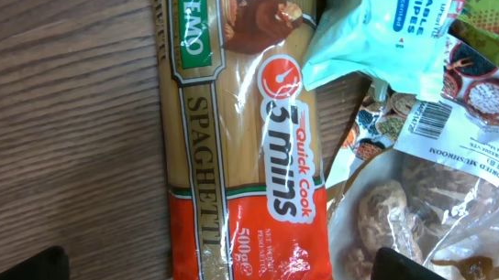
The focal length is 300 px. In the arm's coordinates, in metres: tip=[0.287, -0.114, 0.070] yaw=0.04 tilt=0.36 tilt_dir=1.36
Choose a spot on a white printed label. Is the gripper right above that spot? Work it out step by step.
White printed label: pixel (444, 136)
Going straight down, the gripper lands at: (204, 221)
Error right in the picture ≈ 0.123 m
Error up in the picture ≈ 0.040 m
Picture right, in the arm's axes = (cos(yaw), sin(yaw)) = (cos(0.04), sin(0.04)) = (0.999, 0.040)
Picture up, in the arm's axes = (-sin(yaw), cos(yaw)) = (-0.040, 0.999)
Move = error right × picture right + error up × picture up = 0.123 × (0.999, 0.040) + 0.040 × (-0.040, 0.999) = (0.121, 0.045) m
New position = tip + move = (0.287, -0.114) + (0.121, 0.045) = (0.408, -0.069) m
Length of the move = √(0.121² + 0.045²) = 0.129 m
Lined up (within 0.02 m)? 0.129 ≥ 0.02, so no
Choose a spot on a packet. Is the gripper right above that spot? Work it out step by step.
Packet: pixel (246, 182)
Going straight down, the gripper lands at: (204, 221)
Error right in the picture ≈ 0.018 m
Error up in the picture ≈ 0.019 m
Picture right, in the arm's axes = (cos(yaw), sin(yaw)) = (cos(0.04), sin(0.04)) = (0.999, 0.040)
Picture up, in the arm's axes = (-sin(yaw), cos(yaw)) = (-0.040, 0.999)
Move = error right × picture right + error up × picture up = 0.018 × (0.999, 0.040) + 0.019 × (-0.040, 0.999) = (0.017, 0.020) m
New position = tip + move = (0.287, -0.114) + (0.017, 0.020) = (0.304, -0.094) m
Length of the move = √(0.017² + 0.020²) = 0.026 m
Lined up (within 0.02 m)? 0.026 ≥ 0.02, so no
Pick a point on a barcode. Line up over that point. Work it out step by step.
Barcode: pixel (436, 115)
Going straight down, the gripper lands at: (204, 221)
Error right in the picture ≈ 0.121 m
Error up in the picture ≈ 0.051 m
Picture right, in the arm's axes = (cos(yaw), sin(yaw)) = (cos(0.04), sin(0.04)) = (0.999, 0.040)
Picture up, in the arm's axes = (-sin(yaw), cos(yaw)) = (-0.040, 0.999)
Move = error right × picture right + error up × picture up = 0.121 × (0.999, 0.040) + 0.051 × (-0.040, 0.999) = (0.119, 0.056) m
New position = tip + move = (0.287, -0.114) + (0.119, 0.056) = (0.406, -0.058) m
Length of the move = √(0.119² + 0.056²) = 0.132 m
Lined up to begin with (within 0.02 m)? 0.132 ≥ 0.02, so no
